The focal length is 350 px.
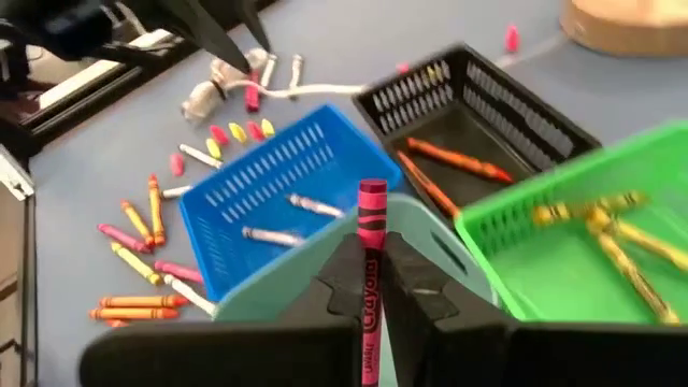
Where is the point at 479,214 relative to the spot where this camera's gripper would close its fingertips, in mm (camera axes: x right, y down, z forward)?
(69, -6, 93)

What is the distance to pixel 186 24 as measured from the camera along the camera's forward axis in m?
0.20

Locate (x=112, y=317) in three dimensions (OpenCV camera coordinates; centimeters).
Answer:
(-19.8, 10.8, 29.9)

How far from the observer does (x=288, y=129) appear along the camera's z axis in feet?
0.98

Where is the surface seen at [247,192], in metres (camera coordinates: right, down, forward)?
(-0.084, 0.000, 0.312)

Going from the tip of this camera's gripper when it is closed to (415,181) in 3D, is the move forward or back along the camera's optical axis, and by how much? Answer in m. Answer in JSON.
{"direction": "forward", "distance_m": 0.127}

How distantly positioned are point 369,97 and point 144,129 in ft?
1.10

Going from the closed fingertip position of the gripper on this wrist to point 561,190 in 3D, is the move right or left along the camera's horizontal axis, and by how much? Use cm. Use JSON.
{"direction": "right", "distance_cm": 12.2}

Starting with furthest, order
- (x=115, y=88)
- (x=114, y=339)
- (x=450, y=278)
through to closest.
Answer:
(x=115, y=88) → (x=450, y=278) → (x=114, y=339)

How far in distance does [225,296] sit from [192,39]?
0.16m

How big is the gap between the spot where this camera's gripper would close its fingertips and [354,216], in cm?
11.8

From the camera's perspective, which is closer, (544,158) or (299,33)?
(544,158)

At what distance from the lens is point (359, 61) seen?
0.43 meters

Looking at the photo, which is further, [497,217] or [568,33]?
[568,33]

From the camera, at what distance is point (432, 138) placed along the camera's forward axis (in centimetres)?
32.2

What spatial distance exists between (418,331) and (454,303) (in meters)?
0.01

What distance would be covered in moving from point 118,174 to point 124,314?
204 mm

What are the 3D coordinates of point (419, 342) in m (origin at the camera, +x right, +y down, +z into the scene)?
(0.016, 0.030, 0.070)

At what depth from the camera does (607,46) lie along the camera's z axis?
320mm

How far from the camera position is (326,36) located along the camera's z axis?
1.588 ft

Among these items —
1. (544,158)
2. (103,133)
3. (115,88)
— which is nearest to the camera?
(544,158)

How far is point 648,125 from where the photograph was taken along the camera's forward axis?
10.72 inches

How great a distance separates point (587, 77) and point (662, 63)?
0.188ft

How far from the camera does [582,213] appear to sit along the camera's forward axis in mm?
220

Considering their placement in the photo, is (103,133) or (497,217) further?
(103,133)

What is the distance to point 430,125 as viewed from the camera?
33.2 centimetres

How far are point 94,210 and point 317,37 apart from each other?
35.8cm
